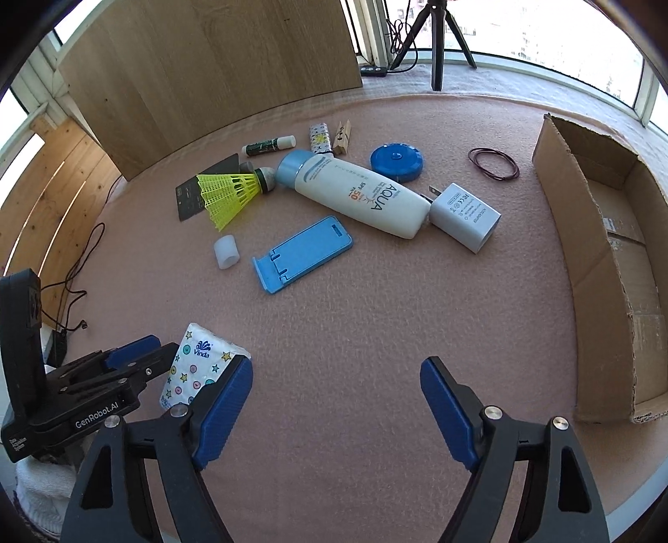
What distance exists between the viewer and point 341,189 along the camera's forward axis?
19.3cm

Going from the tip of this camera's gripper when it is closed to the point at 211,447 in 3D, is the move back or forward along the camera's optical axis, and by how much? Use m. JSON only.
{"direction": "back", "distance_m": 0.065}

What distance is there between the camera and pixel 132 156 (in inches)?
14.49

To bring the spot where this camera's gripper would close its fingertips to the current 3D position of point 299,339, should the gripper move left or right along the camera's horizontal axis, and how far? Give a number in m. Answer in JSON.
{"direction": "left", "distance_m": 0.026}

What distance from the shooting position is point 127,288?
257mm

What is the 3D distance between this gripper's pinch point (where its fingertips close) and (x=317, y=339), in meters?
0.048

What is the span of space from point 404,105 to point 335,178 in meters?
0.191

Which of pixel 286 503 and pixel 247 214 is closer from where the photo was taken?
pixel 286 503

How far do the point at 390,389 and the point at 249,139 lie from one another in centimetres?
36.2

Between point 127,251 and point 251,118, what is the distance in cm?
29.1

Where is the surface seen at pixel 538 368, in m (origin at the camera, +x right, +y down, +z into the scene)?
(0.137, 0.051, 0.129)

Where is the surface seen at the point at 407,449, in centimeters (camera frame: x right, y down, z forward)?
(4.4, 9.7, 13.4)

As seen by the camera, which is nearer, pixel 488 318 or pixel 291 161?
pixel 488 318

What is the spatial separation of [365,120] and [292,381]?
297mm

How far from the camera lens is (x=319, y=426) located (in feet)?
0.499

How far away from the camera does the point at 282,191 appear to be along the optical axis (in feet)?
0.797

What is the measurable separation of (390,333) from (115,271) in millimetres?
390

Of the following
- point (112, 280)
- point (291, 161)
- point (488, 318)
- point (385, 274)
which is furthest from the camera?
point (112, 280)

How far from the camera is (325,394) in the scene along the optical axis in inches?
6.29

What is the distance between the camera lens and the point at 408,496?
120 mm

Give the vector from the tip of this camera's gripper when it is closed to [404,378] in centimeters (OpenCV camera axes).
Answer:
(4.2, 1.8, 2.3)

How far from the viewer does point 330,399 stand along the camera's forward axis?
0.158 m

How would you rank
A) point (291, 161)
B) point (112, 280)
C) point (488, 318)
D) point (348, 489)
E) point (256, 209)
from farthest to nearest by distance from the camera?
point (112, 280) > point (256, 209) > point (291, 161) > point (488, 318) > point (348, 489)

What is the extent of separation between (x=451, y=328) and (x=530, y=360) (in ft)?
0.209

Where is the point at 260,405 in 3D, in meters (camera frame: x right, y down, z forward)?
(-0.053, 0.080, 0.166)

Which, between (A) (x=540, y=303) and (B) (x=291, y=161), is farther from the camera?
(B) (x=291, y=161)

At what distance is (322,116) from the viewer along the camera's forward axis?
0.955 feet
